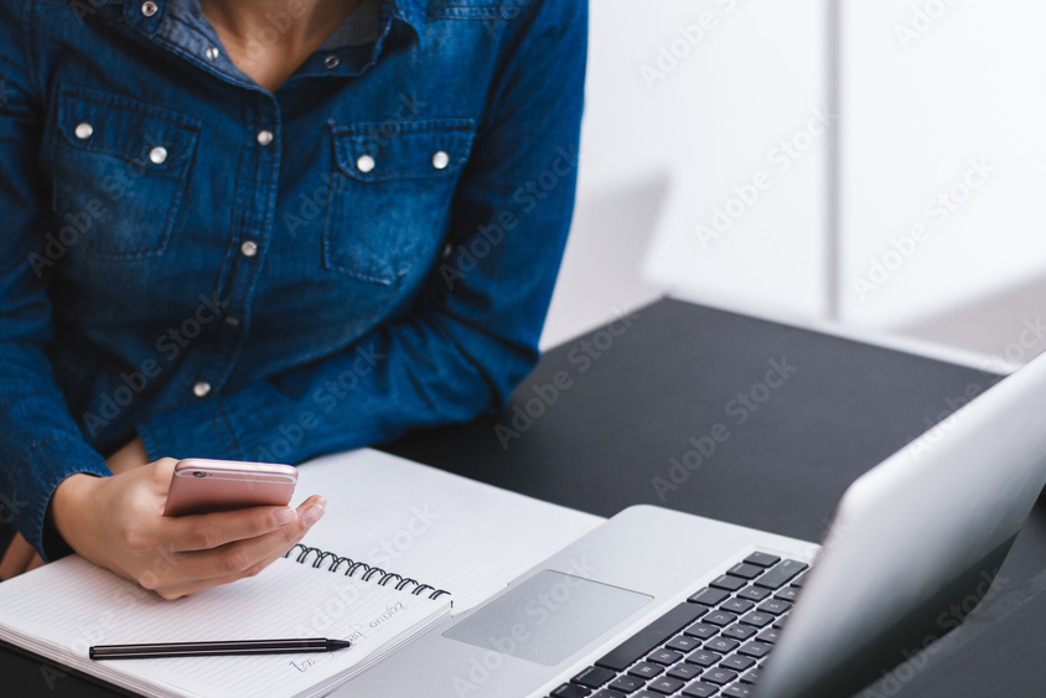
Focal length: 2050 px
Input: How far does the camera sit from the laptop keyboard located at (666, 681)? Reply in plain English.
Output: Somewhere near 101.1 cm.
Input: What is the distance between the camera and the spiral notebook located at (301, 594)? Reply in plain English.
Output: About 111.4 cm from the camera.
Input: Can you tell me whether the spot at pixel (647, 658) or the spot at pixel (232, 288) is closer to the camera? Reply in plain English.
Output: The spot at pixel (647, 658), by the look of it.
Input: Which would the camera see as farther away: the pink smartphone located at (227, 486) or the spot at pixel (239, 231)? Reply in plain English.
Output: the spot at pixel (239, 231)
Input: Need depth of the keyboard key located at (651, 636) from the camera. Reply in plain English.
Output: Roughly 105.1 cm from the viewpoint.
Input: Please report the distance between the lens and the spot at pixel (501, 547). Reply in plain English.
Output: The spot at pixel (501, 547) sits about 117.3 cm away.
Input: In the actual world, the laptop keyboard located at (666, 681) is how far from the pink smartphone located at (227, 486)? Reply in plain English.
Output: About 25.2 cm.
